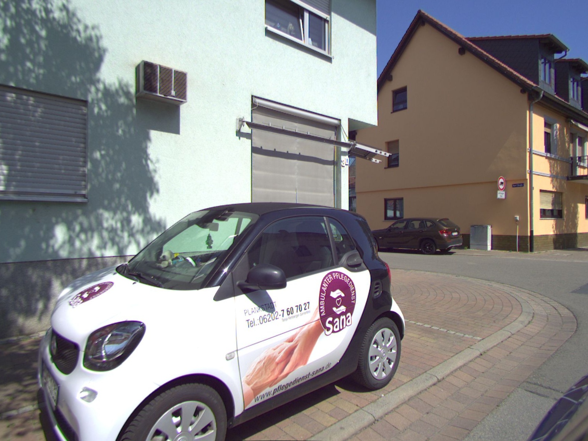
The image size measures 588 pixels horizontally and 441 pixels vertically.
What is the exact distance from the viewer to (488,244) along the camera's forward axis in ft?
54.1

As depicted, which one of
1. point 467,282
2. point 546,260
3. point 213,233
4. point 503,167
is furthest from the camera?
point 503,167

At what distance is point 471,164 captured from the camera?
17.3 metres

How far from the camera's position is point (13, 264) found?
163 inches

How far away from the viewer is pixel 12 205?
420cm

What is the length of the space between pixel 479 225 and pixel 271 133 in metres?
13.3

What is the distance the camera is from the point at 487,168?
1671 cm

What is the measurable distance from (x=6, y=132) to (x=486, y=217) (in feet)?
57.6

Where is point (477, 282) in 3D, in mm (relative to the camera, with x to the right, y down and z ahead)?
(4019, 1306, 8205)

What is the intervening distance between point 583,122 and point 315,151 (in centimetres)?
1819

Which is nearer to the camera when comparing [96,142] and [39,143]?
[39,143]

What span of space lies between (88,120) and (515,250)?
16.2 m

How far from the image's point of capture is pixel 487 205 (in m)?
16.8

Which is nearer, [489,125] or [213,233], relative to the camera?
[213,233]

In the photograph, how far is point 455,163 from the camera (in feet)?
58.6

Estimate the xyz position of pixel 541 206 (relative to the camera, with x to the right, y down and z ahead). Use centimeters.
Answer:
(1065, -59, 1617)

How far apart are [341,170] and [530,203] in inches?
448

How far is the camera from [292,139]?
734 centimetres

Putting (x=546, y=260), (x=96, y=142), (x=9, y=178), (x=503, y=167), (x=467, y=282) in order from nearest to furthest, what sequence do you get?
(x=9, y=178)
(x=96, y=142)
(x=467, y=282)
(x=546, y=260)
(x=503, y=167)

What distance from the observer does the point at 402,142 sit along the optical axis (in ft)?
66.1

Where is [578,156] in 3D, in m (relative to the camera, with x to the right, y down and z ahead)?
(14.69, -3.20, 19.41)

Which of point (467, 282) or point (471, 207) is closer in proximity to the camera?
point (467, 282)

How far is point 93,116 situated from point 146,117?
2.33ft
